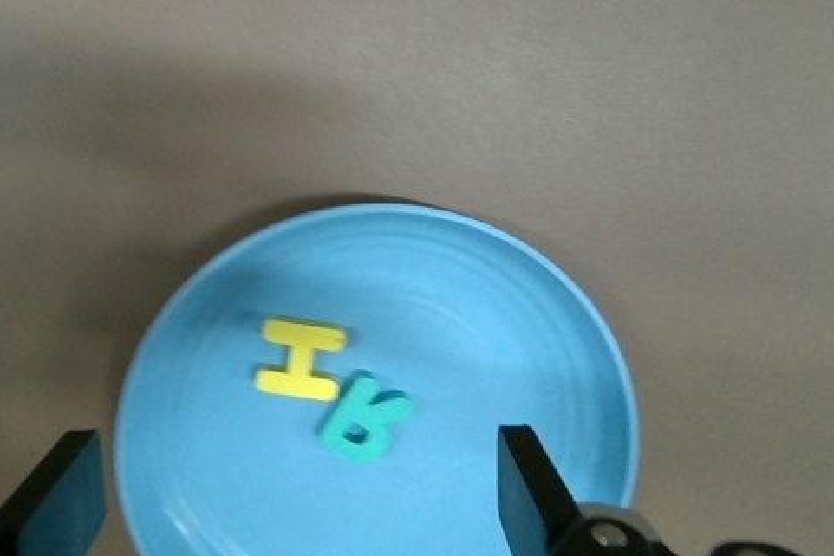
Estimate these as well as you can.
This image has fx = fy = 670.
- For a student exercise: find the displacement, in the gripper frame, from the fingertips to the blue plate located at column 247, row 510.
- 2.8 cm left, 8.2 cm down, 9.9 cm forward
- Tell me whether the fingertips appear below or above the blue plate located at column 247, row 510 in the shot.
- above
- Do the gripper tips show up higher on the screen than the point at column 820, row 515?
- yes
